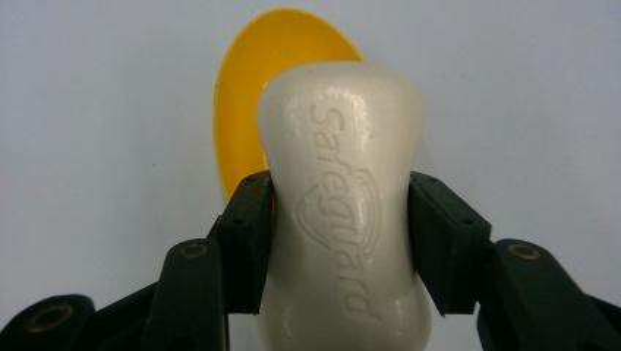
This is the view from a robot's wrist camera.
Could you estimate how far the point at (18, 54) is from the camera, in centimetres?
19.1 cm
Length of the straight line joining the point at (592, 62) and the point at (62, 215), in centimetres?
34.7 cm
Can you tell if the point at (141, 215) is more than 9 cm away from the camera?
Yes
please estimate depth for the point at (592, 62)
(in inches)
8.5 in
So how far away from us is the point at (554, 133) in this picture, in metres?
0.204 m
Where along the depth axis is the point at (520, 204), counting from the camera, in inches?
7.6 in
